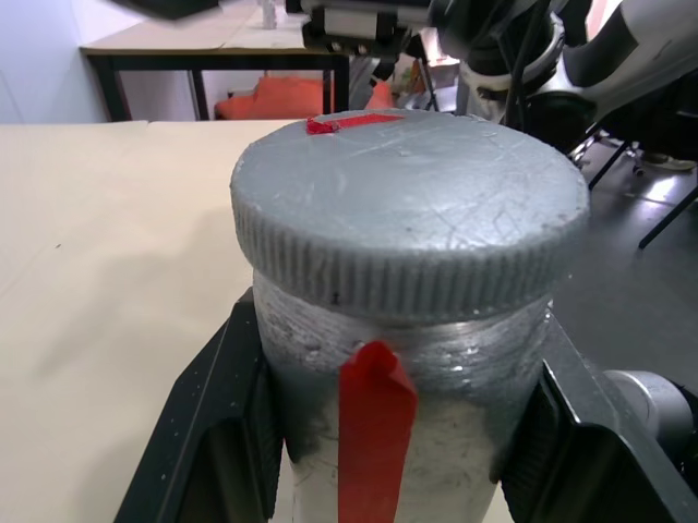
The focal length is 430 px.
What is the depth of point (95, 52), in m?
1.053
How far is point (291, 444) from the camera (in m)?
0.073
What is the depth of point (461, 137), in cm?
6.8
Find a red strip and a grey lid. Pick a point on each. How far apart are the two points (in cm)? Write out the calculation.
Red strip: pixel (366, 503), depth ≈ 6.7 cm
Grey lid: pixel (481, 206), depth ≈ 5.5 cm
Gap in the image plane ≈ 4.8 cm
Depth gap = 6.7 - 5.5 = 1.2 cm
Distance = √(gap in the image plane² + depth gap²) = √(4.8² + 1.2²) = 4.9 cm
